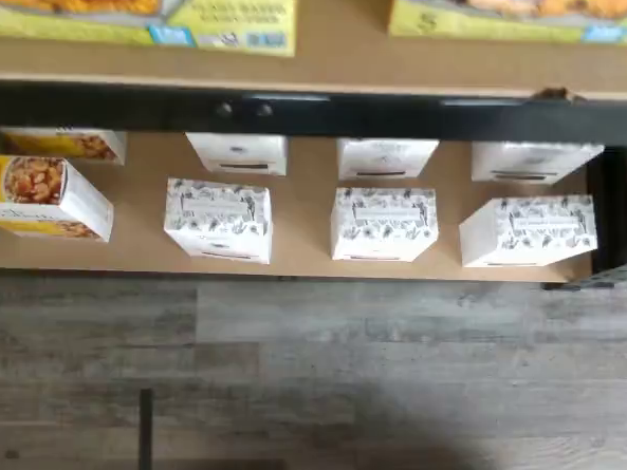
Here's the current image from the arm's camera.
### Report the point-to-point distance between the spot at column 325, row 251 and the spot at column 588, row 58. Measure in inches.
26.0 inches

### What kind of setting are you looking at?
You are looking down at shelves of boxed products above a wood-look floor.

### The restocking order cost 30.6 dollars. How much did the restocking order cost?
30.6 dollars

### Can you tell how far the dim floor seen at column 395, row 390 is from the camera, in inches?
38.7 inches

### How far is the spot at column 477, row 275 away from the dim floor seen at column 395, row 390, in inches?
8.6 inches

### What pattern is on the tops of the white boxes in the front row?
A grey floral or leafy print

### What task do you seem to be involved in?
Picking or stocking boxed items

